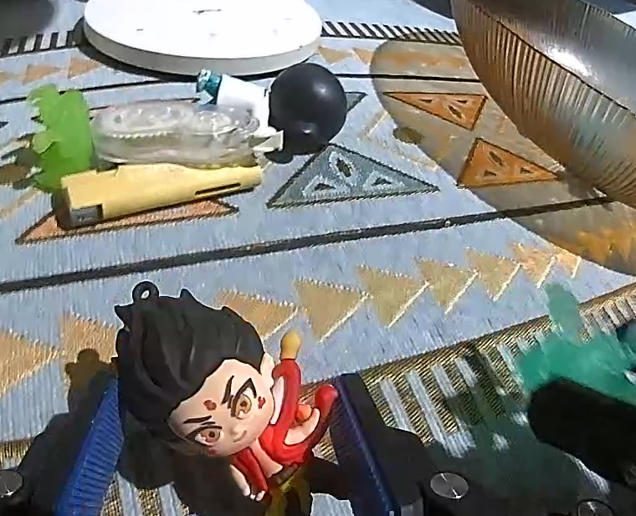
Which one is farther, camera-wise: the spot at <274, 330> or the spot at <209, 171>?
the spot at <209, 171>
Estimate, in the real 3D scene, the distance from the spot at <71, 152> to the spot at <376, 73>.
20.5 cm
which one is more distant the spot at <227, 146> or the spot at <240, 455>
the spot at <227, 146>
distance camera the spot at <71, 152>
17.8 cm
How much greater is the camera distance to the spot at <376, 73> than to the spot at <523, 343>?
12.9 cm
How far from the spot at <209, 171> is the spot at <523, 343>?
13.8 cm
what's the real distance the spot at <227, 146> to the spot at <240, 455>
12.4 cm
